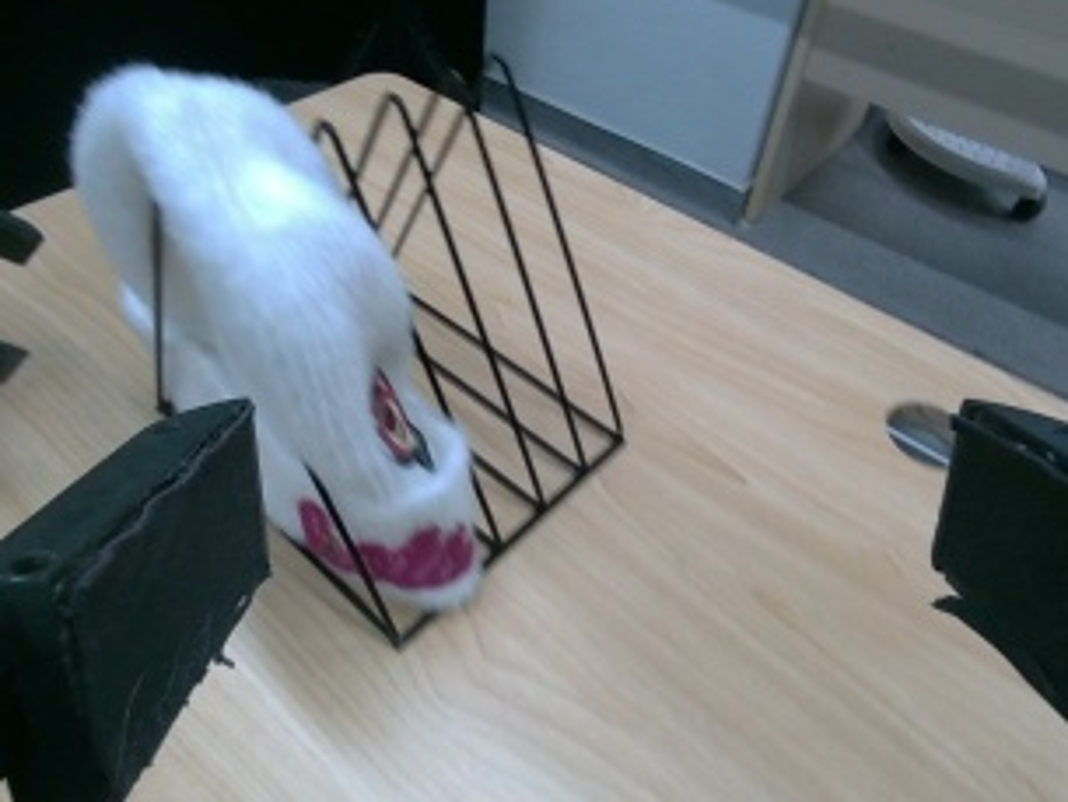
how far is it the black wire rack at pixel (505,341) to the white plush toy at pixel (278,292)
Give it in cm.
23.1
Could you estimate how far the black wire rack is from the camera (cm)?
45.5
